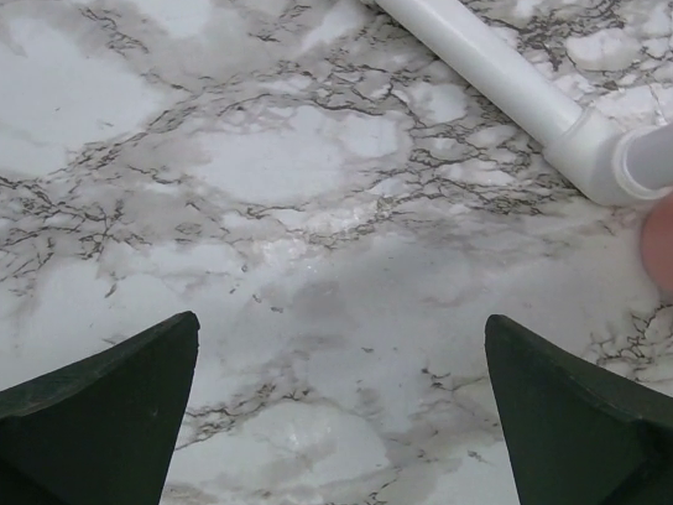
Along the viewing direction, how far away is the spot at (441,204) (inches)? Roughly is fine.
Approx. 10 in.
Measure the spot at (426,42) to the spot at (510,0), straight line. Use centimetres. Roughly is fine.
Approx. 6 cm.
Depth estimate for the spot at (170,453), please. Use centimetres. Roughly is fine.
Approx. 13 cm.
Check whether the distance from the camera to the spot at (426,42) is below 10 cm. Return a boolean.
False
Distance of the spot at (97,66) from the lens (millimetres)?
Approx. 270 mm.
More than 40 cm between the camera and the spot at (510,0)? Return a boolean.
False
